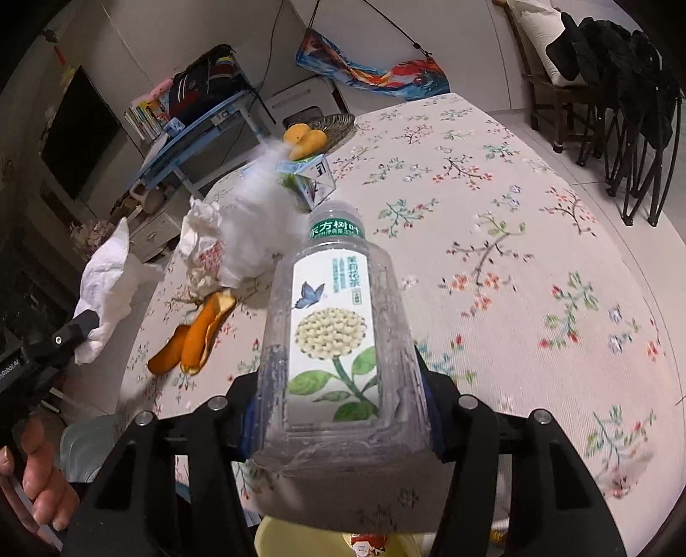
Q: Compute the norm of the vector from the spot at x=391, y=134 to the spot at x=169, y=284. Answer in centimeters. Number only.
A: 34.8
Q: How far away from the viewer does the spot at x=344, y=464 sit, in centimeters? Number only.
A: 6.4
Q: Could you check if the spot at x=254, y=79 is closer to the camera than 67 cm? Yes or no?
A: No
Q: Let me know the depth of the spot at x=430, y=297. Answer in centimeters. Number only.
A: 14.4
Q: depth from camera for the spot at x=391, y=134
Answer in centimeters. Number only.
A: 29.2
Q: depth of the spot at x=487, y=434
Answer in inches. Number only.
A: 2.3
